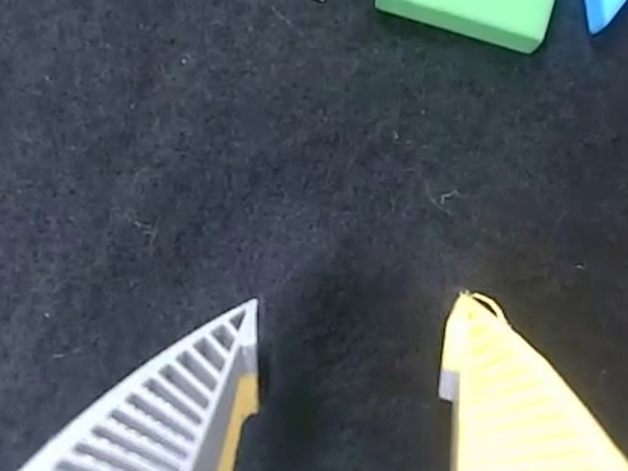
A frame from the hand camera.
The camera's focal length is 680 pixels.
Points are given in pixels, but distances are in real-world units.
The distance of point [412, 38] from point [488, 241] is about 1.8 inches.
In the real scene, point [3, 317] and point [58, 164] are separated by 1.3 inches, point to point.
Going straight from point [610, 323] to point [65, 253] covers 4.4 inches.
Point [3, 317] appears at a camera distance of 5.5 inches.
